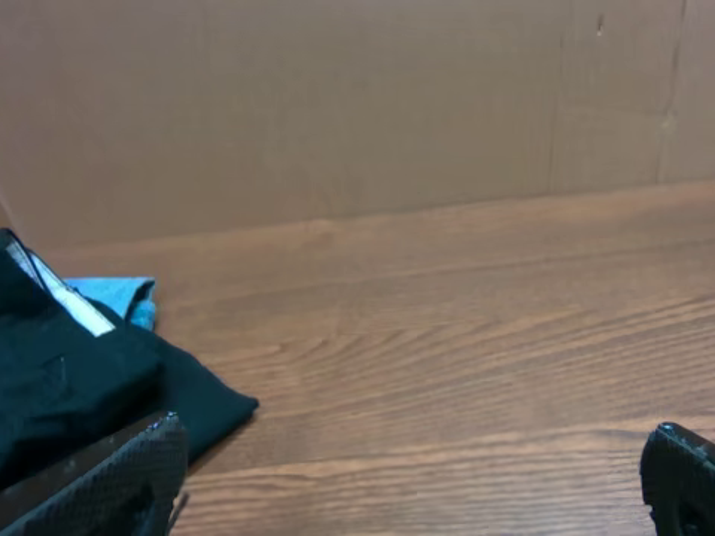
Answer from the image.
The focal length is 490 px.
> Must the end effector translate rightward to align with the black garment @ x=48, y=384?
no
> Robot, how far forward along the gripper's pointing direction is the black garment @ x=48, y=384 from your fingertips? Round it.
approximately 14 cm
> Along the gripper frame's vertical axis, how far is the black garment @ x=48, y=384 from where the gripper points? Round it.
down: 10 cm
